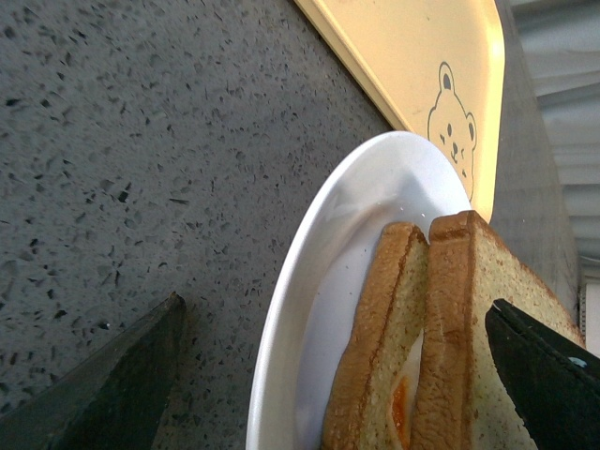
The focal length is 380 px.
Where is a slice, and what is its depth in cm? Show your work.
Pixel: (390, 309)
Opposite edges: (351, 333), (413, 345)
Size in the image = sqrt((413 - 351)**2 + (345 - 333)**2) = 63 px
Real size ~ 2.6 cm
Depth = focal length * real size / size in the image = 380 * 2.6 / 63 = 15.7 cm
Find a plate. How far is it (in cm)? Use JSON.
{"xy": [397, 177], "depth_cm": 15.3}
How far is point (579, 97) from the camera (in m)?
0.596
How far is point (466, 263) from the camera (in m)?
0.139
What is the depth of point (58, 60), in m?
0.084
